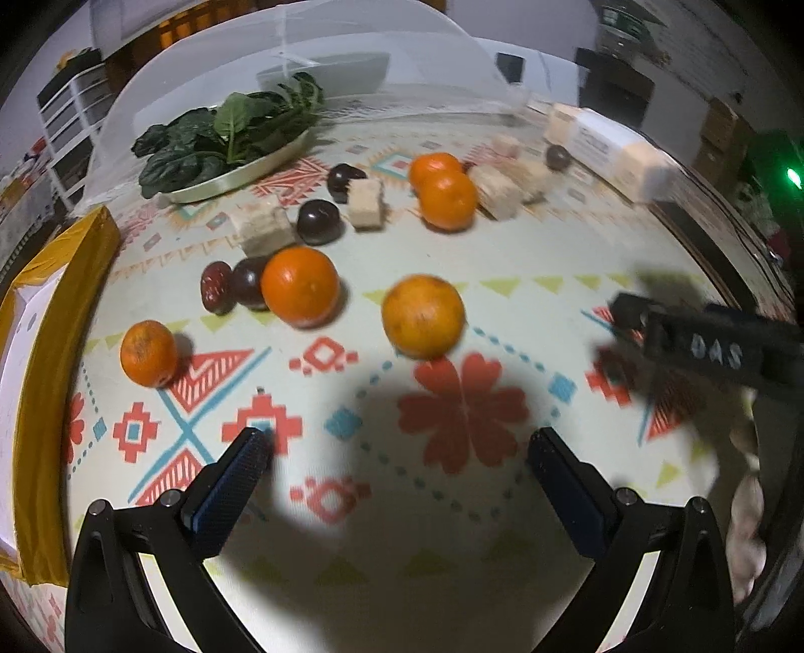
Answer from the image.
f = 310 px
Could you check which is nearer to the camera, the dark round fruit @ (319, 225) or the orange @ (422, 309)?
the orange

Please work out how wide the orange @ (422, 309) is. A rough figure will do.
approximately 0.03m

